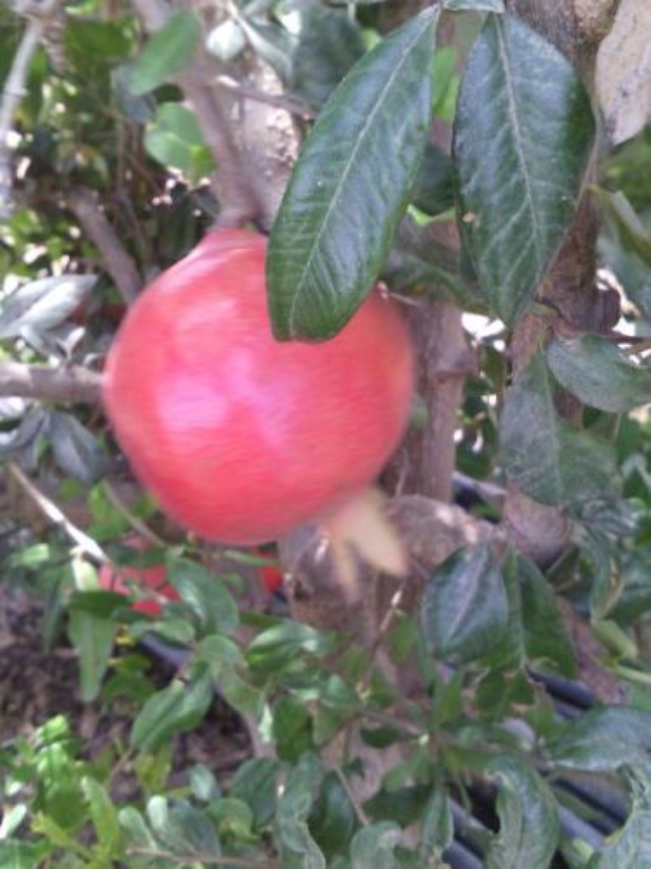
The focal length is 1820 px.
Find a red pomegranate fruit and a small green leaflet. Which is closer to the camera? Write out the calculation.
Red pomegranate fruit: at (251, 399), depth ≈ 46.2 cm
Small green leaflet: at (350, 187), depth ≈ 37.8 cm
Comparison: 37.8 < 46.2
Answer: small green leaflet
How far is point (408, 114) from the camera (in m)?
0.38
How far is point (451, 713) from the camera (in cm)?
61.4
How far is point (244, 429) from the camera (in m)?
0.46
